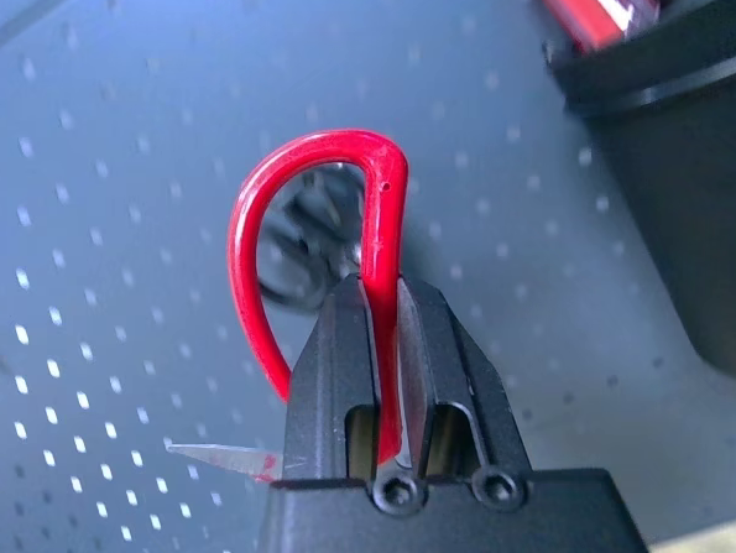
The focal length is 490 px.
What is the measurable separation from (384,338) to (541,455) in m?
0.20

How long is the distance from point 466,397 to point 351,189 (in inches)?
6.49

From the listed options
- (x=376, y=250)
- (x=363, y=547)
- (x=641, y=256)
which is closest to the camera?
(x=363, y=547)

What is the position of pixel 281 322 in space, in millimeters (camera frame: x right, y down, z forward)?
(-47, 25, 264)

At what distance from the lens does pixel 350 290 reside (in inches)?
4.69

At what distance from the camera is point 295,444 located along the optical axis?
0.08 metres

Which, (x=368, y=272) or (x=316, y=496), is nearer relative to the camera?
(x=316, y=496)

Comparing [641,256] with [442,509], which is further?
[641,256]

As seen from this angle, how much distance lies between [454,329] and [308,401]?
3.5cm

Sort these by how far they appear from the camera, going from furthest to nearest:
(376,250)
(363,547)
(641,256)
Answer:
(641,256), (376,250), (363,547)

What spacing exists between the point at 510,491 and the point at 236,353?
0.740 feet

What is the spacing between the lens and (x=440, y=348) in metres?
0.10

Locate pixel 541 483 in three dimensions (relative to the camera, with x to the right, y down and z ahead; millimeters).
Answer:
(22, 26, 62)

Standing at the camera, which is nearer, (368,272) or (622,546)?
(622,546)

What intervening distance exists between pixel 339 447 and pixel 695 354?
0.829 feet

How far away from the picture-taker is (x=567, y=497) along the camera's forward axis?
6.1cm

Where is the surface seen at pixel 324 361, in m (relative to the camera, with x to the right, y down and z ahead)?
(-0.008, 0.016, 0.093)

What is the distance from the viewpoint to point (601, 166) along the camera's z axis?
23.1cm

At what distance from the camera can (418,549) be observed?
5.4cm

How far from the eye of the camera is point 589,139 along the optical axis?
0.23 meters

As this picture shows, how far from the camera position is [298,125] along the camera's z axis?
228mm

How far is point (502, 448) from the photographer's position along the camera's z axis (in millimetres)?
74

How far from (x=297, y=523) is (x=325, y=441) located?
1.9 cm
